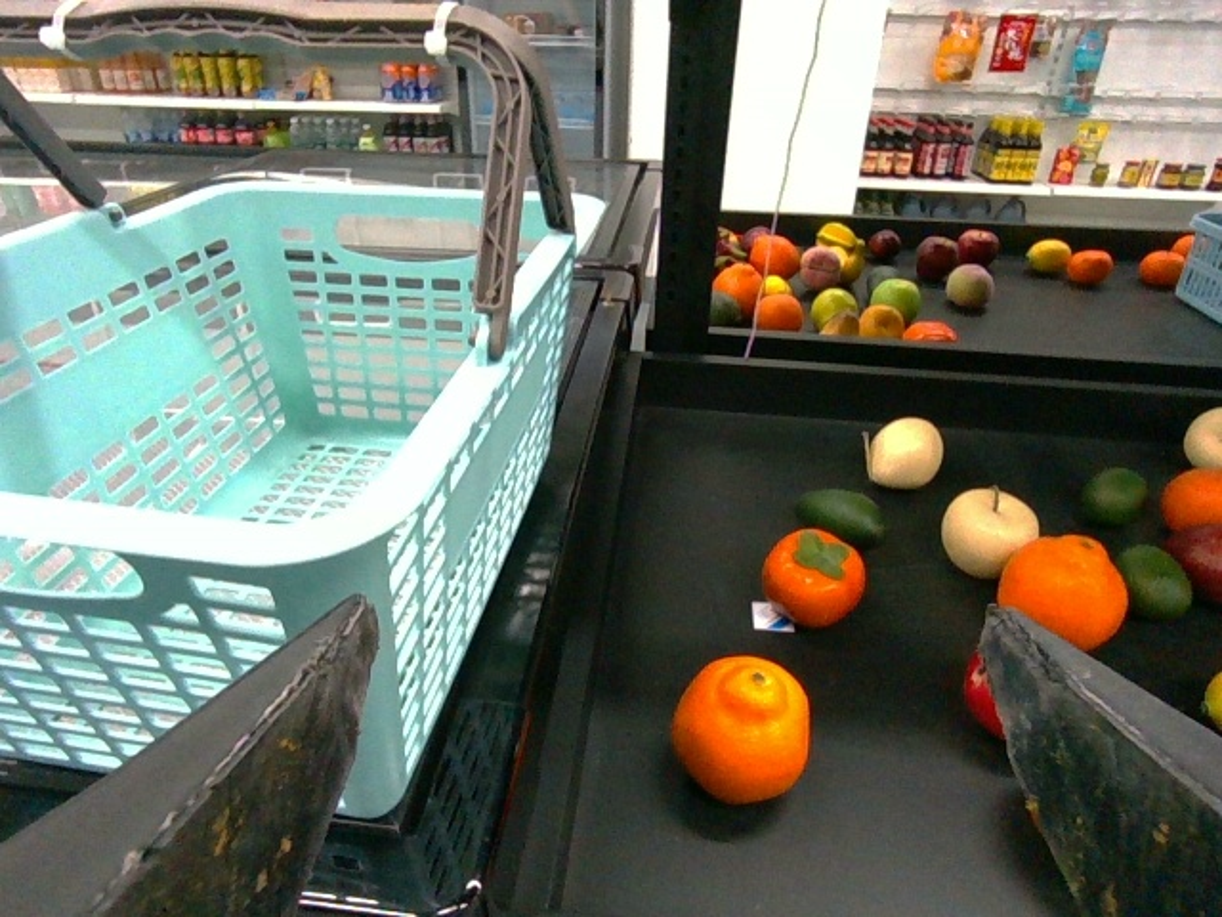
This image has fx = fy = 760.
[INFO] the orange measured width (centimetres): 9
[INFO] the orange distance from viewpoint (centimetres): 49
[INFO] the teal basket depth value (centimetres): 56
